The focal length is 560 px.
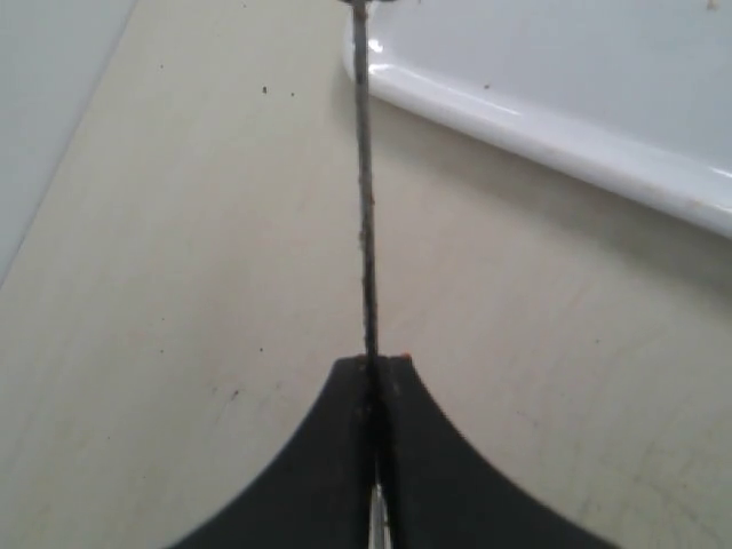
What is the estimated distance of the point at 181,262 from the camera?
27.8 centimetres

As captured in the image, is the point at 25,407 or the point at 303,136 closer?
the point at 303,136

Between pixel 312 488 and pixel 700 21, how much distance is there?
0.176 m

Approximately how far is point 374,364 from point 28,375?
29.6 centimetres

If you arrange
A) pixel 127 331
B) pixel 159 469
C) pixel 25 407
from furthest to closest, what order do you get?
pixel 25 407
pixel 127 331
pixel 159 469

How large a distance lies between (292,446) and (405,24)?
19.6cm

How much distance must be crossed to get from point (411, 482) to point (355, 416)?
2.0 centimetres

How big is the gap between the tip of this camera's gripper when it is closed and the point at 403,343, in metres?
0.081

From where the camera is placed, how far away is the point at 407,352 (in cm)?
19.8

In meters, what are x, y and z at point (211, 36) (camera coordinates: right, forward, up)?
(-0.084, 0.311, 0.117)

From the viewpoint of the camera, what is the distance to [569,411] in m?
0.165

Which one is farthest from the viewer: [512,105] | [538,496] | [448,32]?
[448,32]

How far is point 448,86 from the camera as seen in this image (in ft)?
0.703

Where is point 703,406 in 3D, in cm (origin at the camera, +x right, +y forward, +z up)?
(8.8, 14.7, -4.1)

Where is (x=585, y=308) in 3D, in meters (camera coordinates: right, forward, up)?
(0.066, 0.169, -0.018)

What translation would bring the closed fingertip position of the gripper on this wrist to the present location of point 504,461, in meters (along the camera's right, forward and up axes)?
(0.041, 0.052, -0.032)

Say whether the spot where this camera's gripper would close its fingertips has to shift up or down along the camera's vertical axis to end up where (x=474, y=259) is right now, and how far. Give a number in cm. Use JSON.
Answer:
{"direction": "up", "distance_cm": 2.9}

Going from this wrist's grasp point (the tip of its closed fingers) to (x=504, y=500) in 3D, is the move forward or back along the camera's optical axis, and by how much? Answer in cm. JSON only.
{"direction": "back", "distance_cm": 5.2}

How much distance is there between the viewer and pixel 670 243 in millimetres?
161

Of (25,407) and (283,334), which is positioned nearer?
(283,334)

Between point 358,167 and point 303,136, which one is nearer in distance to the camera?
point 358,167

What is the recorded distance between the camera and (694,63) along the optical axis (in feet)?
0.551

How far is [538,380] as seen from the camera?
0.563ft

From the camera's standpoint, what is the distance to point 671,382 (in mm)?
153

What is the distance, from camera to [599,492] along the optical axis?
15.6 centimetres

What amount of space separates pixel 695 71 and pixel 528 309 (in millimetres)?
85

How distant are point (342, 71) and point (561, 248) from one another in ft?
0.420
